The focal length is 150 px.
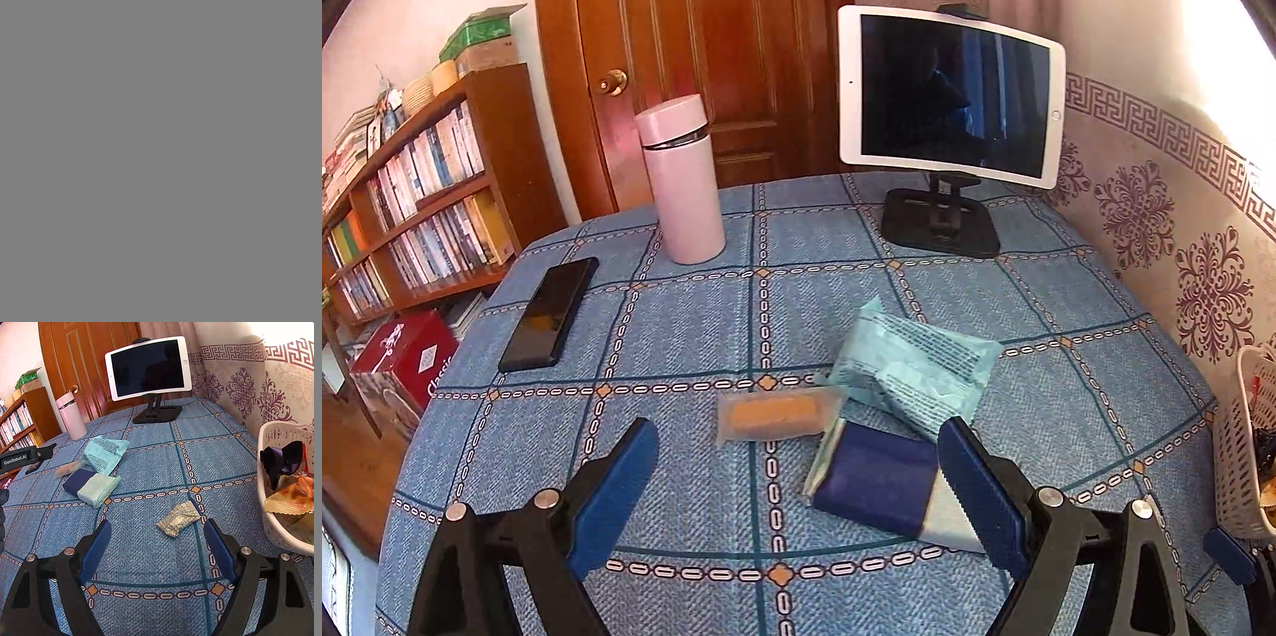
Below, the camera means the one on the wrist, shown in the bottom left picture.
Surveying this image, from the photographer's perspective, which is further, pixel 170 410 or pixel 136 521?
pixel 170 410

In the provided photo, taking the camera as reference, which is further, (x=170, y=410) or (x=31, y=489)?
(x=170, y=410)

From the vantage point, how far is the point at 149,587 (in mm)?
113

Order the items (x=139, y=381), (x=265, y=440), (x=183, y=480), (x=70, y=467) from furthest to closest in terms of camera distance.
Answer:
(x=139, y=381), (x=70, y=467), (x=183, y=480), (x=265, y=440)

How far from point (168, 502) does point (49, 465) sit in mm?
375

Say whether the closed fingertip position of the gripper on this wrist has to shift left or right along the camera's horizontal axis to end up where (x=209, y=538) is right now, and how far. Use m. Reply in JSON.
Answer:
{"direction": "right", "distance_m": 0.036}

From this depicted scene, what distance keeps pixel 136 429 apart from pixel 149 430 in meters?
0.04

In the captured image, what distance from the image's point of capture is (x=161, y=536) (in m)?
0.15

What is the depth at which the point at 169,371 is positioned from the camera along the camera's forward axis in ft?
1.04

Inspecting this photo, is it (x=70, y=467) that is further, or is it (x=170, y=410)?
(x=170, y=410)

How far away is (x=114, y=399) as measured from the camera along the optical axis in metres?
0.39

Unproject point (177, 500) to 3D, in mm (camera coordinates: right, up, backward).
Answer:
(26, -27, -186)

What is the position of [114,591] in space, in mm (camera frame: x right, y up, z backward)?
(-43, -113, -113)

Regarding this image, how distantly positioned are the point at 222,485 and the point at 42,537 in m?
0.29

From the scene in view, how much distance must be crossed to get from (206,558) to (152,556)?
0.182ft

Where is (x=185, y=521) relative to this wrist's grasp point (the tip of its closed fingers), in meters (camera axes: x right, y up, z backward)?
(0.028, -0.006, -0.021)

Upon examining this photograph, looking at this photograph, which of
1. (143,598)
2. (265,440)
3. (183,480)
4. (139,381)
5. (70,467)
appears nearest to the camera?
(143,598)

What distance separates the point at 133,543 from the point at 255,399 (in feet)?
1.21

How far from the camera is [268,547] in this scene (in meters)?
0.11

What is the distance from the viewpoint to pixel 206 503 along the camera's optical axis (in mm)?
173

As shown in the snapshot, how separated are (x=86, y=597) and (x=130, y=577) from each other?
0.06 meters

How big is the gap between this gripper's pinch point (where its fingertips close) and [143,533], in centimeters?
4.2

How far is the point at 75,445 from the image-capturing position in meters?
0.41

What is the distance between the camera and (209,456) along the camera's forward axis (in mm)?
241

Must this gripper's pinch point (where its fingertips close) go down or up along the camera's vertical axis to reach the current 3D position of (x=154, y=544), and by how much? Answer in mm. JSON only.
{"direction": "down", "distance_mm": 31}

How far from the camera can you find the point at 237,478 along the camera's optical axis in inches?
7.50

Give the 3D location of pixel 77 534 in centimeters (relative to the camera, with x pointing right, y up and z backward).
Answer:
(-11.0, -7.5, -17.3)
